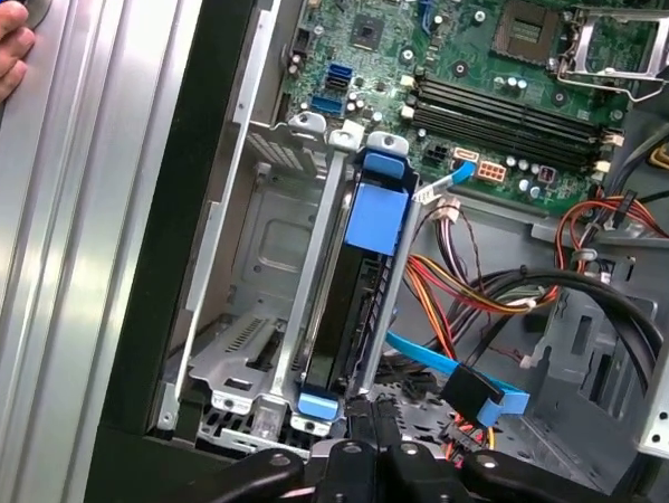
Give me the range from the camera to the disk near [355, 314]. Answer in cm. About 19.1 centimeters.
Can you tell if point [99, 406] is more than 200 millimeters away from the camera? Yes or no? yes
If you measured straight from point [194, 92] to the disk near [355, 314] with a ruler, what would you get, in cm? Just about 10.9 centimeters.
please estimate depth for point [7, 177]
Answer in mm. About 340 millimeters from the camera.
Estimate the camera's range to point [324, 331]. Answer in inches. The depth is 7.5 inches.
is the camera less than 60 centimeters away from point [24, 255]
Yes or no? yes
